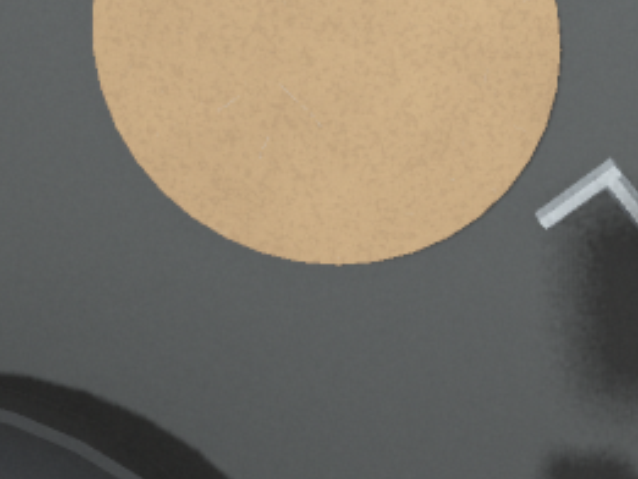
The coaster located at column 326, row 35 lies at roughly 27 centimeters from the camera.
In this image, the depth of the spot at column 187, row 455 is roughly 32 centimeters.
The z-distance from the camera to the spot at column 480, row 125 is 27 centimeters.
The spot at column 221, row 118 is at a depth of 28 centimeters.
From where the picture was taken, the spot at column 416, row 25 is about 27 centimeters away.
